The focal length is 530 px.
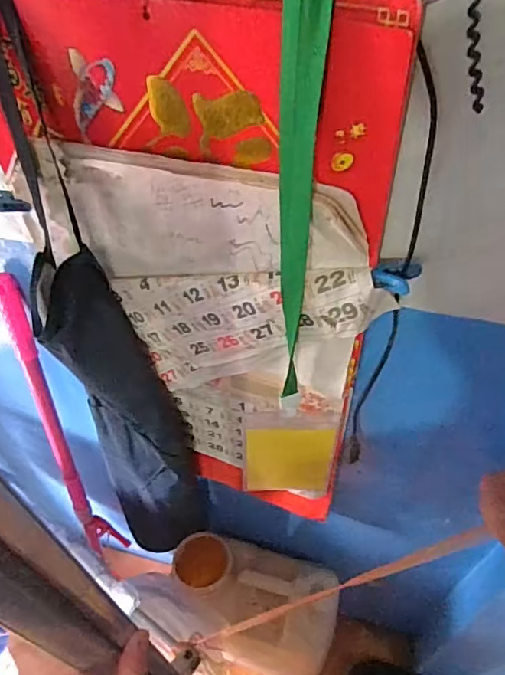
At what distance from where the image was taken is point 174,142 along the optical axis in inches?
17.93

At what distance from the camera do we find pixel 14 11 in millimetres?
416

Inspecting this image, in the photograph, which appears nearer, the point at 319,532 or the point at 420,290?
the point at 420,290

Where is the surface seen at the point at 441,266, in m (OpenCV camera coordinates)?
(0.160, -0.058, 0.462)

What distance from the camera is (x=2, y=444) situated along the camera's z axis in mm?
1059

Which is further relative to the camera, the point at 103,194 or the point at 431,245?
the point at 103,194

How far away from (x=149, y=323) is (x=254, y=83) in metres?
0.284

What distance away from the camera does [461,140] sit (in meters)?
0.387

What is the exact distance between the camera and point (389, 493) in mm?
818

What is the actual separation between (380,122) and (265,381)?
0.313 metres

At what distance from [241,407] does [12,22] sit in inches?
17.40

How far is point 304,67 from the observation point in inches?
13.99

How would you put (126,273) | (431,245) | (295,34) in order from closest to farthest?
(295,34) < (431,245) < (126,273)

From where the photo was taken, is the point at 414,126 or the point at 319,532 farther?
the point at 319,532

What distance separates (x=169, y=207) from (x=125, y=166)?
4.8cm

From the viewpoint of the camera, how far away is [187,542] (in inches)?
38.61

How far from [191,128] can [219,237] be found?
9.4 centimetres

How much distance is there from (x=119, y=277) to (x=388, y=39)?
0.342 metres

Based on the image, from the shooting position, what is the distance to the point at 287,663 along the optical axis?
0.952 metres

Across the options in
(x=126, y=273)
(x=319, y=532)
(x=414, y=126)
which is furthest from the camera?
(x=319, y=532)

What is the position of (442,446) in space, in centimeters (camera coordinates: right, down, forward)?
(26.6, 15.4, 72.6)

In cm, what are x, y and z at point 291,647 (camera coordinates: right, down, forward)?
(7.5, 58.7, 92.8)

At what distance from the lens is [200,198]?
18.30 inches
